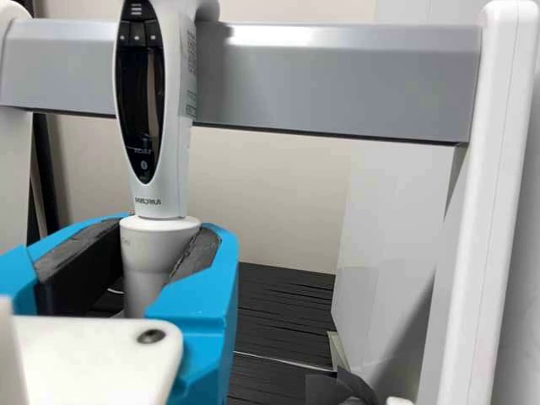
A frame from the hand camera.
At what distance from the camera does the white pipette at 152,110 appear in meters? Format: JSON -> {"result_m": 0.115}
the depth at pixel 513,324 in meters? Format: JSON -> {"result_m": 0.183}
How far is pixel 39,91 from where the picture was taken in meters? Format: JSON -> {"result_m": 0.203}
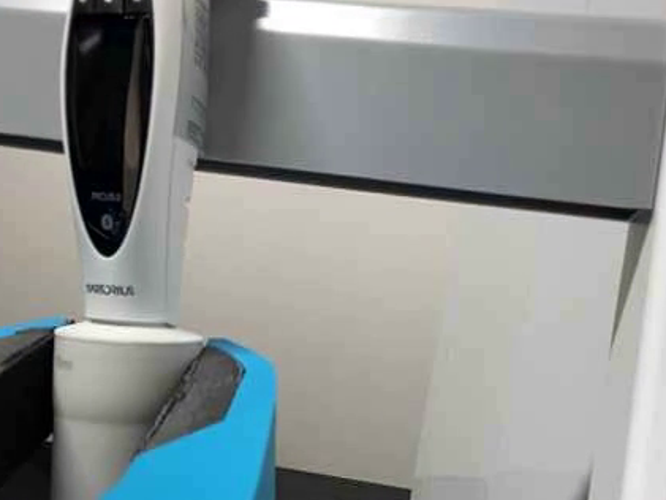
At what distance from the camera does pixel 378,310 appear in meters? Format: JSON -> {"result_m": 0.811}
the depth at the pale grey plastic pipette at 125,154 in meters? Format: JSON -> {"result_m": 0.166}
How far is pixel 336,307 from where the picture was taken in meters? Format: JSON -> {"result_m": 0.820}
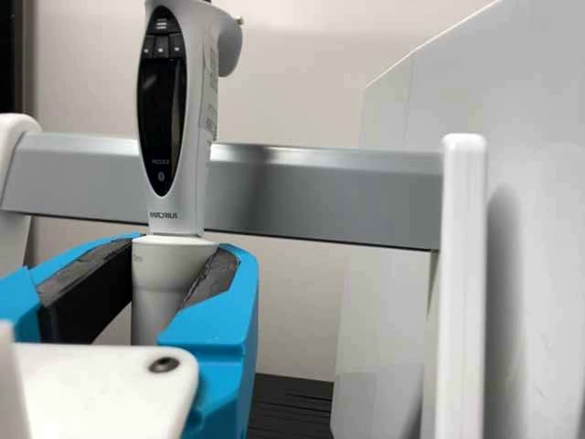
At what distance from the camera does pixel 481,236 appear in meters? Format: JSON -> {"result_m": 0.190}
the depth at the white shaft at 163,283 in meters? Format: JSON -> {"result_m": 0.119}
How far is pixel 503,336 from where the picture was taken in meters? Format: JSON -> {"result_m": 0.210}
